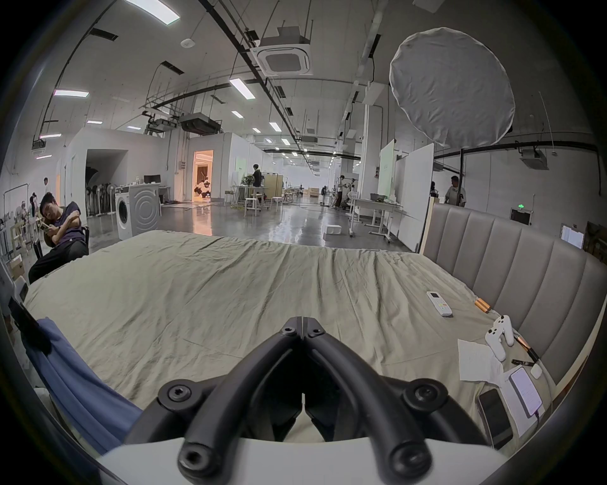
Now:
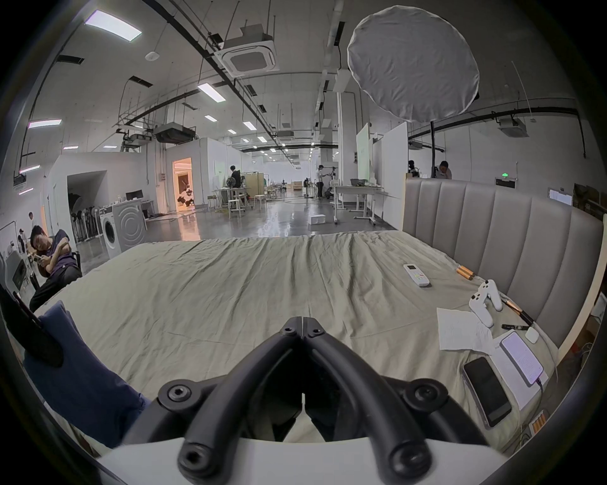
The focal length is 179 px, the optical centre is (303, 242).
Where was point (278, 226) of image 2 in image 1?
[290, 231]
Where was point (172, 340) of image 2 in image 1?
[188, 349]
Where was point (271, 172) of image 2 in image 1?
[290, 175]
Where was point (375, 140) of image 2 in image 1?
[399, 157]
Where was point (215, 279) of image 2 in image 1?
[236, 284]
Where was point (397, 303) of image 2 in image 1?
[422, 331]
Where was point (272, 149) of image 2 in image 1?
[294, 152]
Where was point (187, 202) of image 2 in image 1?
[203, 193]
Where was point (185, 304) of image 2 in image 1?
[202, 307]
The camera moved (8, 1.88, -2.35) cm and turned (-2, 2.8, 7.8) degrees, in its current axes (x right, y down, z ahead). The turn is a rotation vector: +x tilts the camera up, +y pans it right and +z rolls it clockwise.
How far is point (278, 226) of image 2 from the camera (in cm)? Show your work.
In image 1: (290, 231)
Lens distortion: small
With the camera's turn undone = (290, 231) rotated by (2, -2.8, -7.8) degrees = (279, 227)
Shift in x = 279 - 278 = 1 px, too small to triangulate
Depth: about 346.8 cm
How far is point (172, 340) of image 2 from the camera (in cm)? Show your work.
In image 1: (188, 349)
Lens distortion: too large to triangulate
Depth: about 30.0 cm
